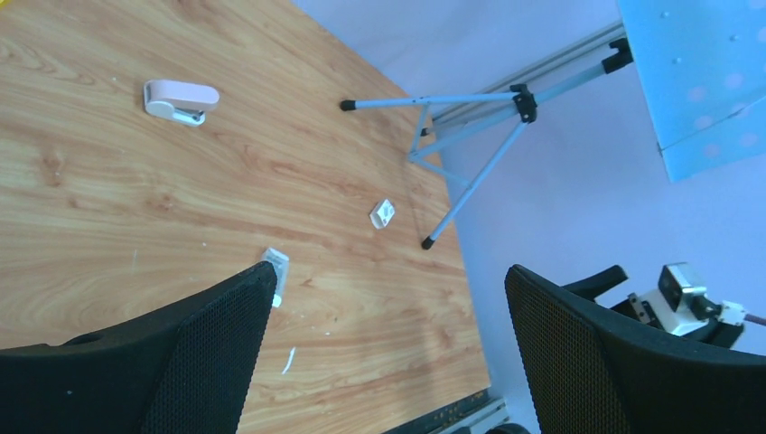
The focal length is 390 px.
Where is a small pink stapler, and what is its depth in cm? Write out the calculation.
Location: (179, 101)
Opposite edges: (176, 122), (183, 82)
Span in pixels = sqrt((183 - 176)**2 + (122 - 82)**2) = 41 px
Physical span ~ 4.4 cm
Depth = focal length * physical span / span in pixels = 390 * 4.4 / 41 = 41.9 cm
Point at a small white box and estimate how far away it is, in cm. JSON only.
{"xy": [384, 212], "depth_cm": 68.4}
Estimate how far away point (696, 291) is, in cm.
40.2
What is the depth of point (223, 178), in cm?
45.1
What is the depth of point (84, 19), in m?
0.375
